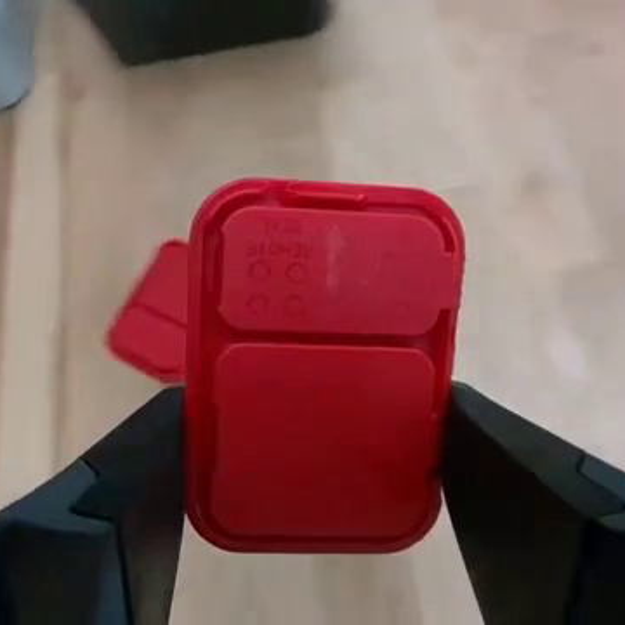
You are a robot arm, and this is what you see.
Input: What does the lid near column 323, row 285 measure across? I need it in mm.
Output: about 45 mm
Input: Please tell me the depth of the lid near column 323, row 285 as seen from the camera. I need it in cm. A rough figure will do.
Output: about 9 cm
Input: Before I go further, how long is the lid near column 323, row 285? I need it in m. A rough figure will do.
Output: about 0.06 m
